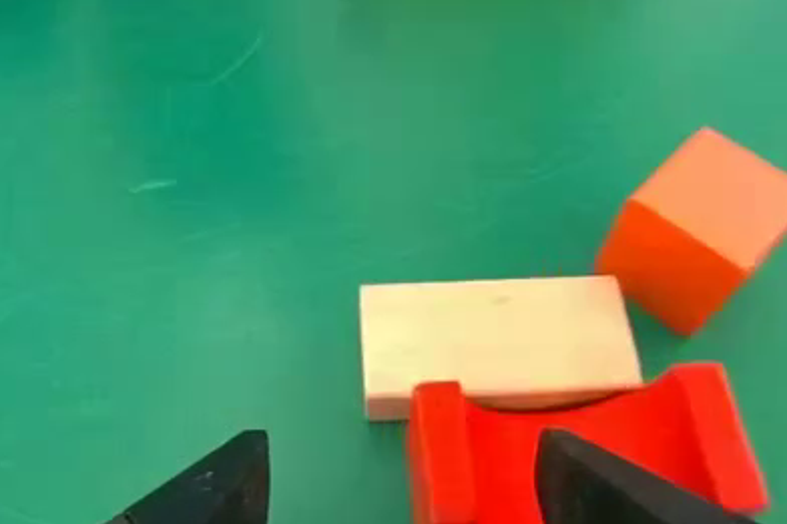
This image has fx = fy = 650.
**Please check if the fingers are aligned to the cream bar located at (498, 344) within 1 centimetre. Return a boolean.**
false

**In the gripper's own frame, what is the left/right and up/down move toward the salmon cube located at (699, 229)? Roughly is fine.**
To line the gripper up with the salmon cube located at (699, 229) in its own frame, it should move 7 centimetres to the right and 3 centimetres up.

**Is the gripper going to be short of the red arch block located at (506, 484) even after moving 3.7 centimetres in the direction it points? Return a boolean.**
false

